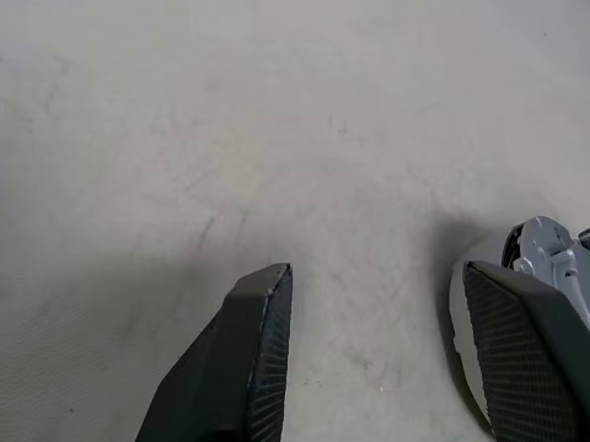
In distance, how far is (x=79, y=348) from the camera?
10.5 centimetres

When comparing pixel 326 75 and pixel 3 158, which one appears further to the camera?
pixel 326 75

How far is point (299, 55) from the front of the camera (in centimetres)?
19.5

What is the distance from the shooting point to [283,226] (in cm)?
15.0

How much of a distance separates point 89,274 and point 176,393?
59 millimetres

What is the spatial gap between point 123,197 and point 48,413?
55 millimetres

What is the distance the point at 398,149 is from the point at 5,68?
139 millimetres

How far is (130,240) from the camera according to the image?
12.4cm

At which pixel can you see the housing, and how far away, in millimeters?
[546,269], 152 millimeters

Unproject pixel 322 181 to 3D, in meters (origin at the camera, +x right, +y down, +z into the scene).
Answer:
(0.010, -0.014, 0.168)

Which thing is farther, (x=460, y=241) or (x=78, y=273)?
(x=460, y=241)

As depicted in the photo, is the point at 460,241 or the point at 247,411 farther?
the point at 460,241

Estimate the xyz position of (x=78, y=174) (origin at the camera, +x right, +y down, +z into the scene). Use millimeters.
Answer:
(-55, -12, 125)

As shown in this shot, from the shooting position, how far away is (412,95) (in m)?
0.227

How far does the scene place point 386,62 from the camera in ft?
0.750

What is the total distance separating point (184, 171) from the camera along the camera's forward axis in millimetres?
142

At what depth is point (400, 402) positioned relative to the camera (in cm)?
14.1

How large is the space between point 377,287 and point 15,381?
0.339 feet
